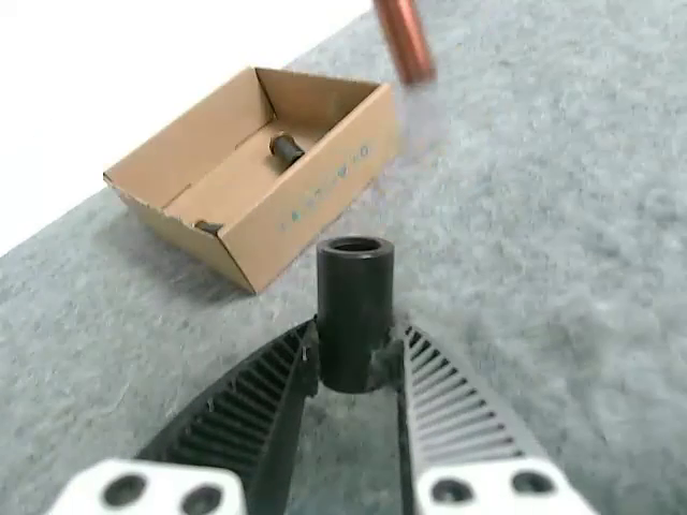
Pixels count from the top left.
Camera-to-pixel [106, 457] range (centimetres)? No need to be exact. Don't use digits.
twenty-four centimetres
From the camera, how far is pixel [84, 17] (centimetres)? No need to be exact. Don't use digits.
forty centimetres
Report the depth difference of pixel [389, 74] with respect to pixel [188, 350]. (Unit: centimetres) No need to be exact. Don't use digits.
sixteen centimetres
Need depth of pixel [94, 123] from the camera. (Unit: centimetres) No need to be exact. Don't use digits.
forty-three centimetres
